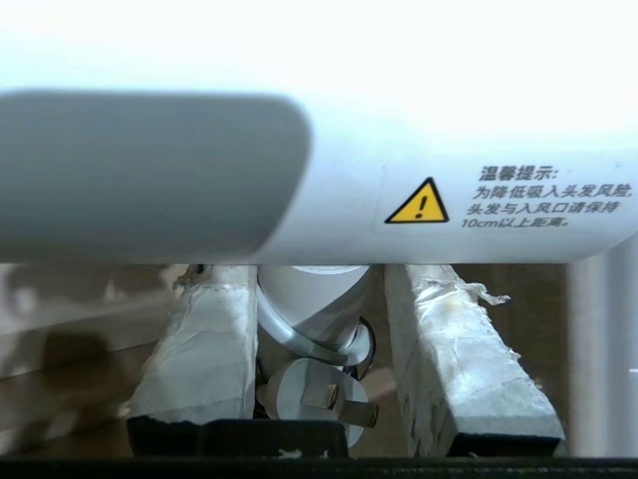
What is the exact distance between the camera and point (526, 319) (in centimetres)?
36.1

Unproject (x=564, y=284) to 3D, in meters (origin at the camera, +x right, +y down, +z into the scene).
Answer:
(0.183, 0.034, 0.336)

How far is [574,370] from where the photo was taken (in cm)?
33.7

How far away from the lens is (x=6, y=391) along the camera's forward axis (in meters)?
0.37

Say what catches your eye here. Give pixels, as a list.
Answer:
- hair dryer [281,132]

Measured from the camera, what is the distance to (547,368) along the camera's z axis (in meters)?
0.35

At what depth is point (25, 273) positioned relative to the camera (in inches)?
15.19

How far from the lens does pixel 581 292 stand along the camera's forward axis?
0.33 m

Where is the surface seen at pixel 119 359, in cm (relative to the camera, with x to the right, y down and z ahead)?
(-20.8, 12.6, 43.3)

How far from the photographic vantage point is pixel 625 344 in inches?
13.16

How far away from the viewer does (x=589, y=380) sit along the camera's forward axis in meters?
0.34

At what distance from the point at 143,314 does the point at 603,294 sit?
0.42 meters

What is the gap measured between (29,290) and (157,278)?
124 mm

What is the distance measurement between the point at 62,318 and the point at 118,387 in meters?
0.09
